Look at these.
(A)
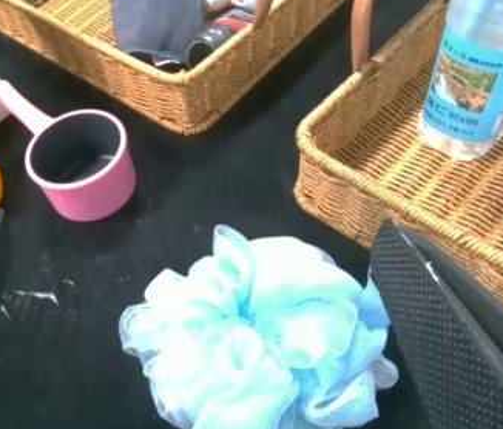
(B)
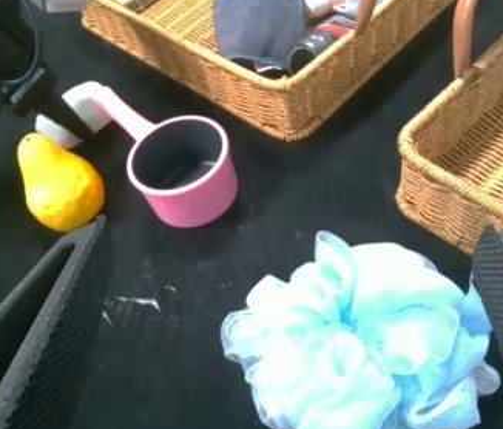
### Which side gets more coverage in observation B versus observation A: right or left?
left

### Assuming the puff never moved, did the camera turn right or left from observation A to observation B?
left

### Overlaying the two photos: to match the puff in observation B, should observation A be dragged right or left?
right

